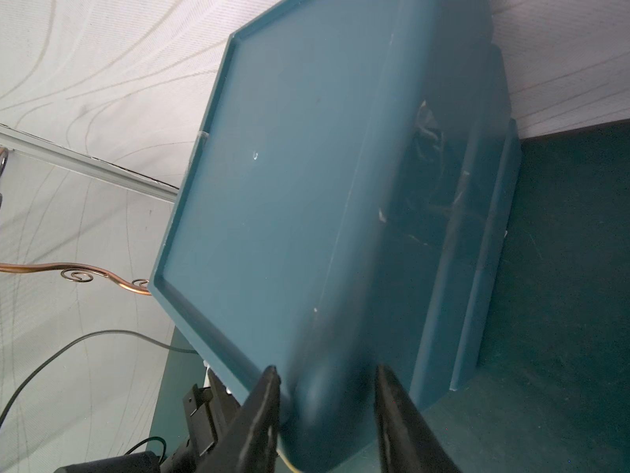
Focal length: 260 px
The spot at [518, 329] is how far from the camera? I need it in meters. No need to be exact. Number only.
0.23

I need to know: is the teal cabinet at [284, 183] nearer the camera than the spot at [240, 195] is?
yes

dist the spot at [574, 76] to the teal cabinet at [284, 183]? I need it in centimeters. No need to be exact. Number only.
23

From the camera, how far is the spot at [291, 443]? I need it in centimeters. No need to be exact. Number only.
9

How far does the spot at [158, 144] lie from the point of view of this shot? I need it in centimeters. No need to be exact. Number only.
46

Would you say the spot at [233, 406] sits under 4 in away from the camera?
no

